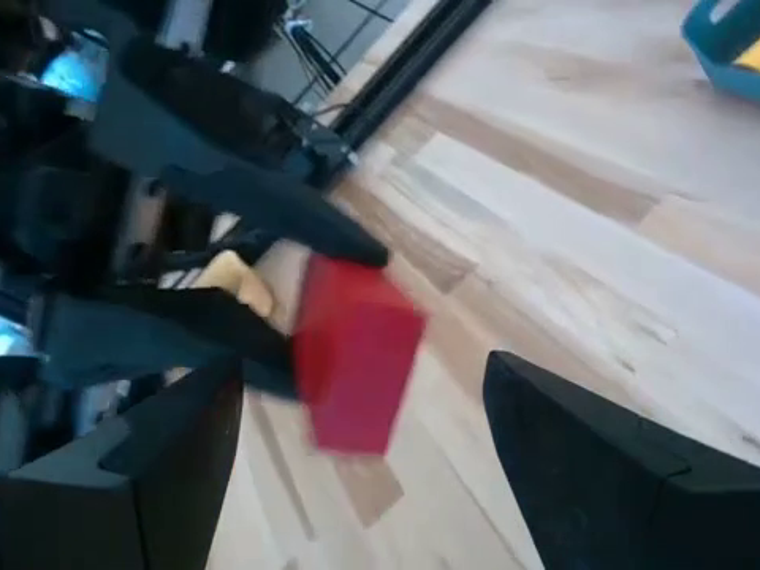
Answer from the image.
From the camera's perspective on the wrist, up or down to point at the red bar block near 360,330?

Up.

Which direction and how far sideways to align the fingertips with the red bar block near 360,330? A rough figure will do.

3 millimetres to the left.

I want to know how far the red bar block near 360,330 is from the camera. A rough figure will do.

Roughly 92 millimetres.

